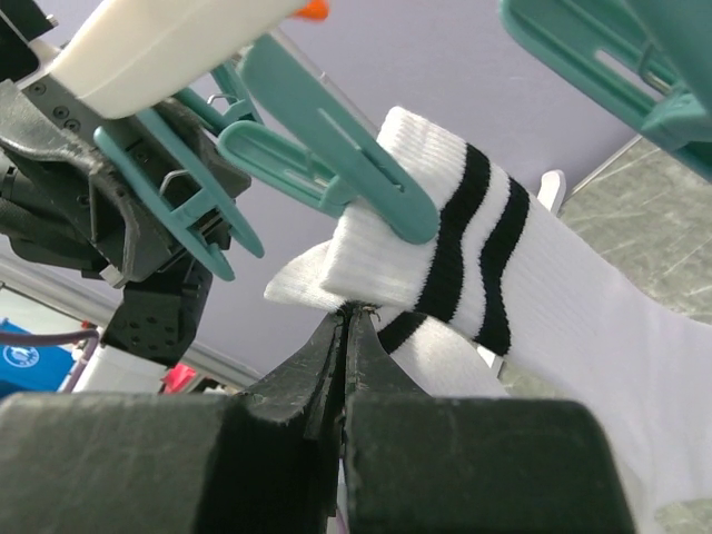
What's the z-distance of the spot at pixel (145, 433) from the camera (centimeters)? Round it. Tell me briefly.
In camera coordinates, the spot at pixel (145, 433) has a depth of 3 cm.
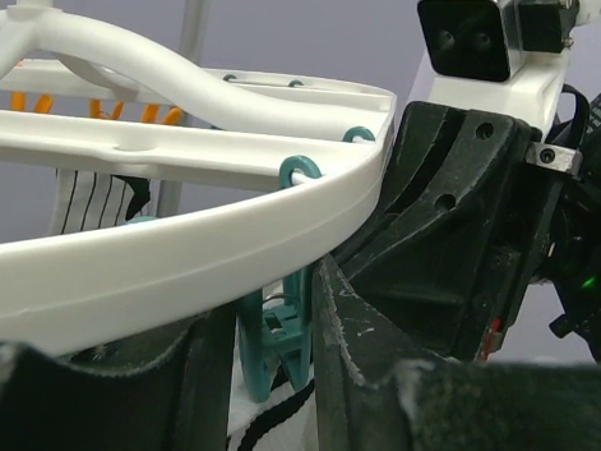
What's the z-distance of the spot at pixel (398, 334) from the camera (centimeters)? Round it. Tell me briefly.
In camera coordinates, the spot at pixel (398, 334) has a depth of 9 cm.
